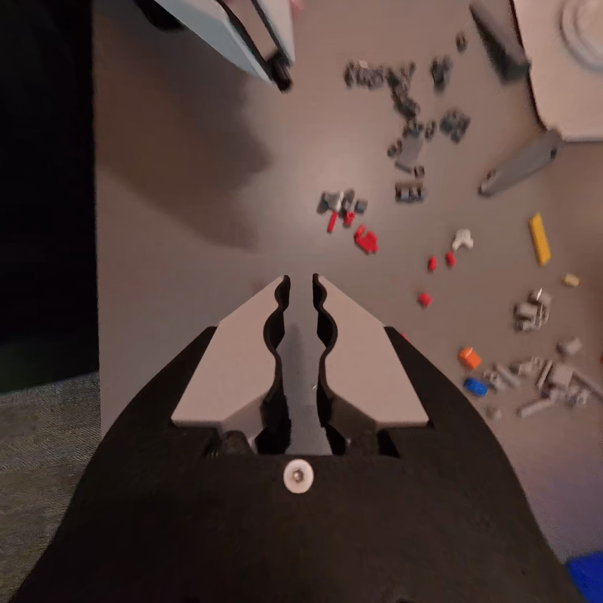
I'd like the distance from the camera to the yellow plastic axle at (540,240). (Unit: cm)
Answer: 21.7 cm.
What's the range from the camera to the point at (585,415)? (Unit: cm)
Answer: 20.6 cm.
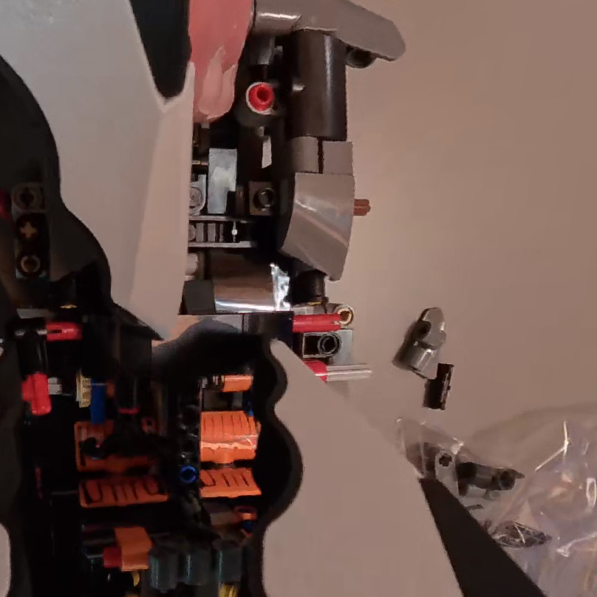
I'd like the distance from the camera to the brick-built model at (166,467). (Unit: cm)
Answer: 15.5 cm.
What's the range from the camera to the point at (115,41)? (Unit: cm)
Answer: 8.2 cm.
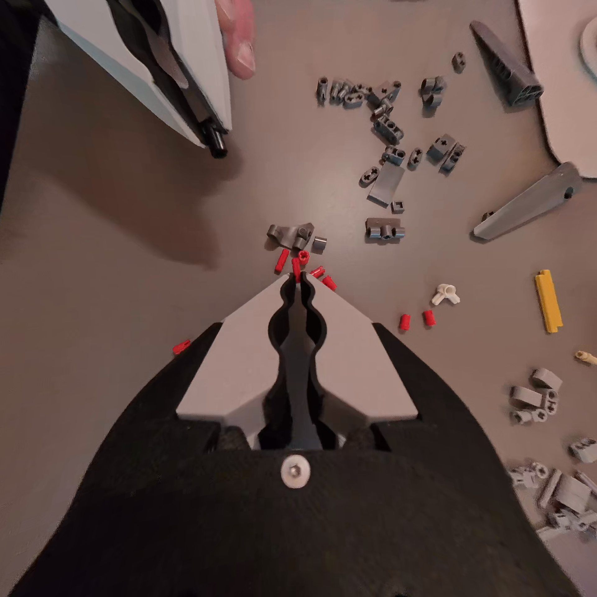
I'd like the distance from the camera to the point at (372,251). (Unit: cm)
Answer: 17.2 cm.
What's the range from the camera to the point at (224,92)? (Unit: cm)
Answer: 10.3 cm.
